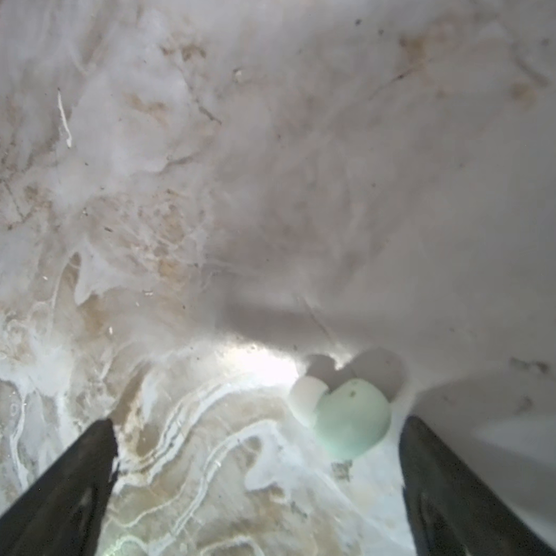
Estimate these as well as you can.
In the gripper frame, the vertical correction needed to align with the mint earbud seen at 353,424 is 3 mm up.
To line the gripper up with the mint earbud seen at 353,424, it needs to move 26 mm right.
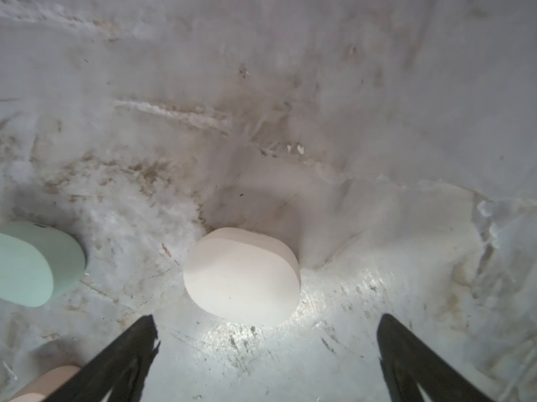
In the gripper frame, the vertical correction needed to align with the white case seen at 242,275 is 9 mm up.
To line the gripper up with the white case seen at 242,275, it needs to move 11 mm left.
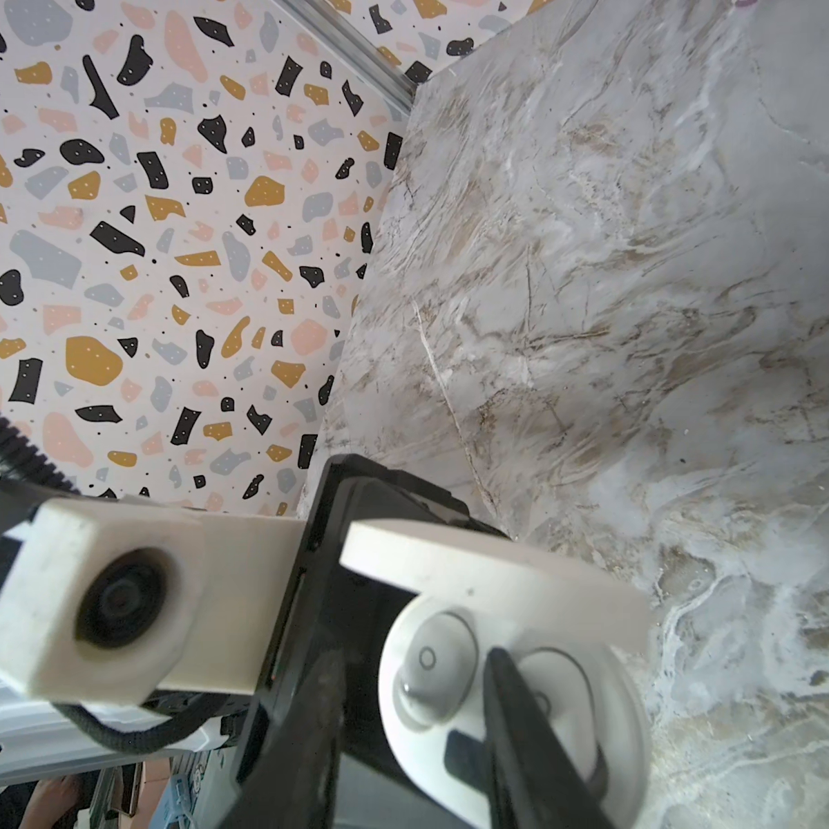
To line the gripper up with the white earbud seen at 432,667, it needs to move 5 mm right.
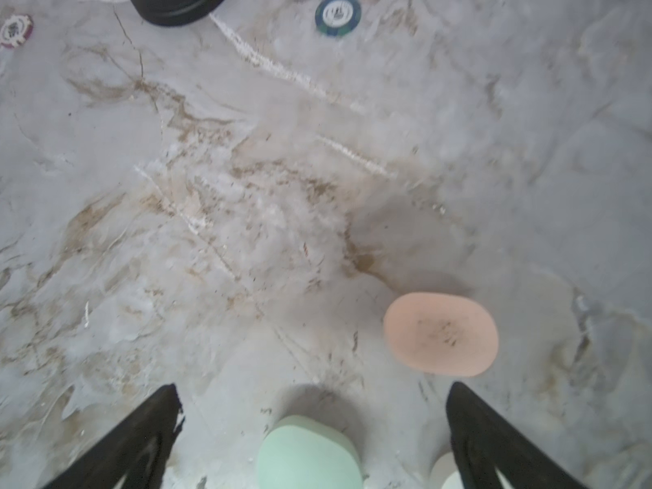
To line the gripper up with the closed mint charging case seen at 309,452, it needs to move 1 mm left.
